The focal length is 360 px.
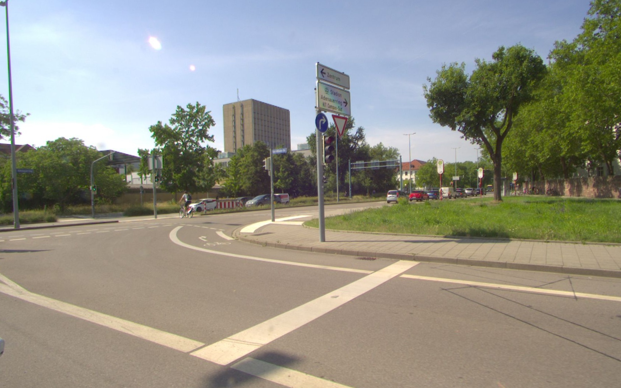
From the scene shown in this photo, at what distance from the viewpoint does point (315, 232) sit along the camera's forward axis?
13535mm

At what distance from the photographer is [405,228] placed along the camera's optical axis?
41.9 feet

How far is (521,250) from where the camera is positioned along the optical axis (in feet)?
28.2

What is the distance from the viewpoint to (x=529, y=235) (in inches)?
396

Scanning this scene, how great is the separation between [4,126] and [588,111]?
235ft

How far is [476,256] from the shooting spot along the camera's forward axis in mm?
8274

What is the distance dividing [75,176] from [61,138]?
6556 mm

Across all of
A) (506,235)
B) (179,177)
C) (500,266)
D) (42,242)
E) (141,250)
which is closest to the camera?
(500,266)

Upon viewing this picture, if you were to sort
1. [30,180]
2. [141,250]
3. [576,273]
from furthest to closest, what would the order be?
[30,180]
[141,250]
[576,273]

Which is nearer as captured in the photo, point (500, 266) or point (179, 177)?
point (500, 266)

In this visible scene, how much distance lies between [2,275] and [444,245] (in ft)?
33.2

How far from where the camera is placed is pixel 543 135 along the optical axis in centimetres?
3877

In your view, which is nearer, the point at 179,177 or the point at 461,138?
the point at 461,138

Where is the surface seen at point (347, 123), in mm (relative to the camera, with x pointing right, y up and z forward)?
(1214, 2203, 11703)

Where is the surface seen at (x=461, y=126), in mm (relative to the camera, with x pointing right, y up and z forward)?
(10412, 4483, 24606)

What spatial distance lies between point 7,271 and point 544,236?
13.1 m

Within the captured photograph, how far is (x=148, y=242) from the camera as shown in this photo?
1271 centimetres

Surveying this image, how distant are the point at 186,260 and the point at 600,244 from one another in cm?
1041

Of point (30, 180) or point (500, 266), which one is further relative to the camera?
point (30, 180)

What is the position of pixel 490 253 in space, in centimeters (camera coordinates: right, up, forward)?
(432, -138, 851)

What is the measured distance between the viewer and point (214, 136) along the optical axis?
55552 mm

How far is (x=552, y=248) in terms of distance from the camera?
345 inches

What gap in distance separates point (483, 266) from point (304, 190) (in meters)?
71.1
